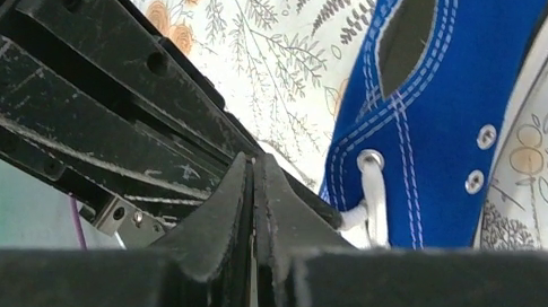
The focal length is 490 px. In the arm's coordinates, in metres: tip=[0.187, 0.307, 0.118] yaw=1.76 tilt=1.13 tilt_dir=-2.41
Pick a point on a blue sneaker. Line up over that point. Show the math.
Blue sneaker: at (473, 16)
Going straight down, the gripper lands at: (350, 154)
Gap right in the image ≈ 0.041 m
Gap up in the image ≈ 0.046 m
Image right, in the arm's axes = (cos(yaw), sin(yaw)) = (cos(1.76), sin(1.76)) = (-0.188, 0.982)
Image up, in the arm's axes = (-sin(yaw), cos(yaw)) = (-0.982, -0.188)
Move = gap right × image right + gap up × image up = 0.041 × (-0.188, 0.982) + 0.046 × (-0.982, -0.188) = (-0.053, 0.032) m
New position = tip + move = (0.187, 0.307) + (-0.053, 0.032) = (0.134, 0.339) m
Distance to move = √((-0.053)² + 0.032²) = 0.062 m
Already lined up (within 0.02 m)? 0.062 ≥ 0.02, so no
